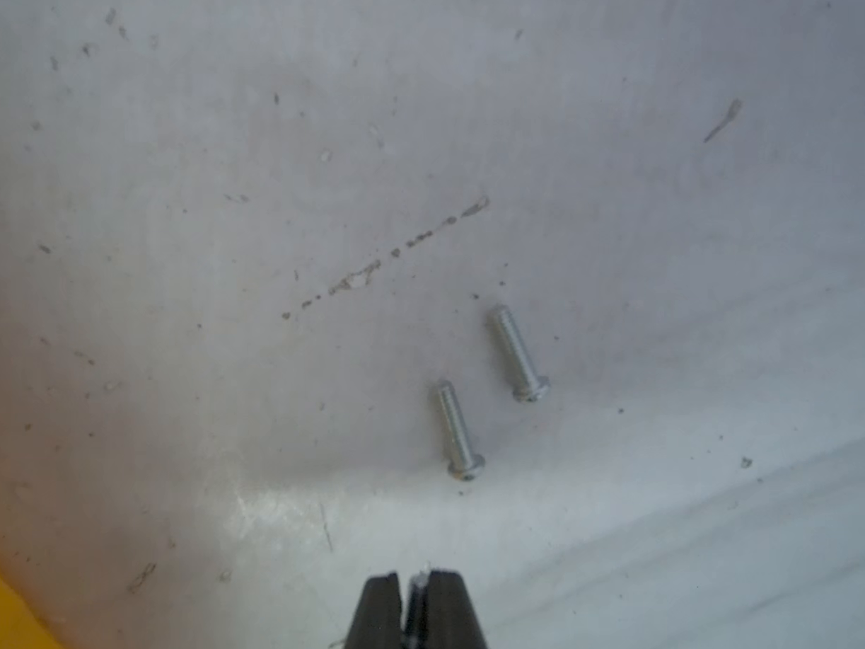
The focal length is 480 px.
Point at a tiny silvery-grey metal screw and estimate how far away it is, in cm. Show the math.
Pixel: (467, 461)
Opposite edges: (452, 385), (468, 480)
Span in pixels = sqrt((468 - 452)**2 + (480 - 385)**2) = 96 px
Physical span ~ 2.5 cm
Depth = focal length * physical span / span in pixels = 480 * 2.5 / 96 = 12.5 cm
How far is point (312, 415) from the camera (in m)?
0.120
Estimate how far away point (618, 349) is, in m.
0.129
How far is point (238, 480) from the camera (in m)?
0.120
